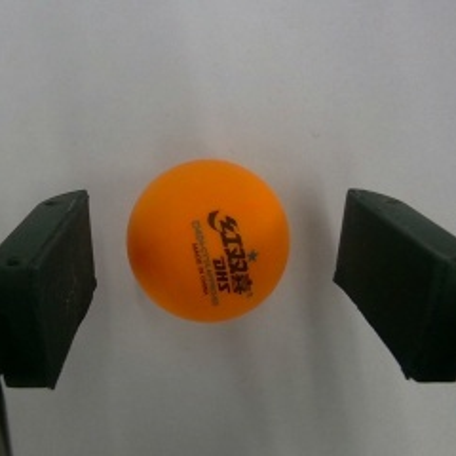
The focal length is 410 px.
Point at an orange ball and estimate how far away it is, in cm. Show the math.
Pixel: (209, 225)
Opposite edges: (208, 160), (208, 320)
Size in pixels = 320 − 160 = 160 px
Actual size ≈ 3.6 cm
Depth = focal length × actual size / size in pixels = 410 × 3.6 / 160 = 9.2 cm
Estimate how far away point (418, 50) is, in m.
0.117
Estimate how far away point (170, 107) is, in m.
0.123
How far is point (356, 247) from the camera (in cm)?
9.2
